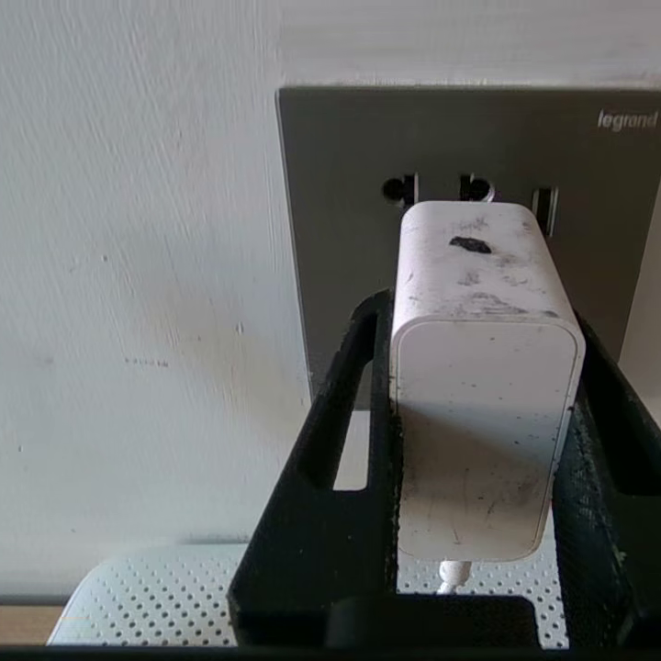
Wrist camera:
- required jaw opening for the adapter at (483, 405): 3.0 centimetres
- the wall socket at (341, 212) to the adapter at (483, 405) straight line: 7.9 centimetres
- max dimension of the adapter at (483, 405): 7.4 centimetres
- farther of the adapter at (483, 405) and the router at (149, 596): the router
